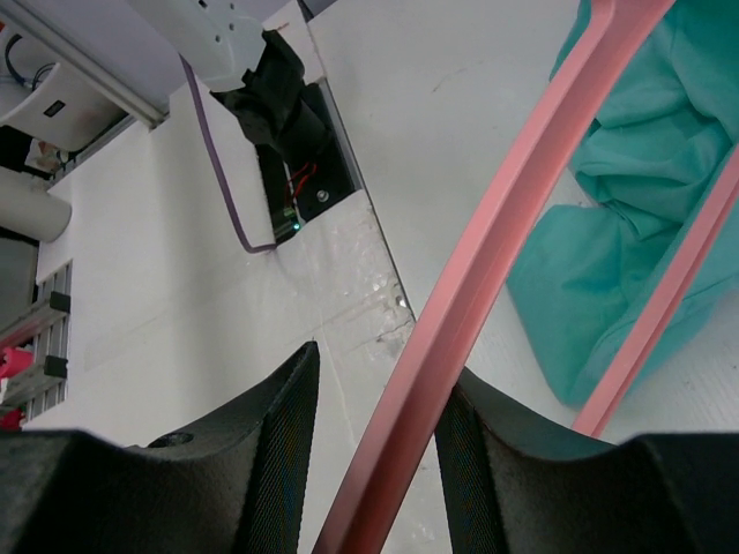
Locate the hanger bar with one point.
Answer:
(508, 219)

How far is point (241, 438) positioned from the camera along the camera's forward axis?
0.073 metres

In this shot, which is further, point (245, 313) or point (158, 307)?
point (158, 307)

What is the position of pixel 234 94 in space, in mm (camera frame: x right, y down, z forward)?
(-138, -183, 433)

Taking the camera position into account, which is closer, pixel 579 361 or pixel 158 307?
pixel 579 361

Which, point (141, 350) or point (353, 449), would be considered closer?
point (353, 449)

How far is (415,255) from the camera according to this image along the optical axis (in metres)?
0.451

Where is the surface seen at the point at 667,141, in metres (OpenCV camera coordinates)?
(0.208, -0.103, 0.323)

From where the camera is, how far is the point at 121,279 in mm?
661

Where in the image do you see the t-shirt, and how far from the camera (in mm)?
(647, 173), 299 mm

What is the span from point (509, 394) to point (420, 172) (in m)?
0.245

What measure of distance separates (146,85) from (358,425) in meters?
0.657

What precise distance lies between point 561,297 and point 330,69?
442 millimetres

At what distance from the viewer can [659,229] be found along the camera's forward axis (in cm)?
32.5

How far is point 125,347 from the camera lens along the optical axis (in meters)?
0.605

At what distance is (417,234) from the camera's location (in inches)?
18.03

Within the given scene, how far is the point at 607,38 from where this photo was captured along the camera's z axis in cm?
12.0

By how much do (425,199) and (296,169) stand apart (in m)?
0.178

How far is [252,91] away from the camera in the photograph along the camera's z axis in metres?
0.432
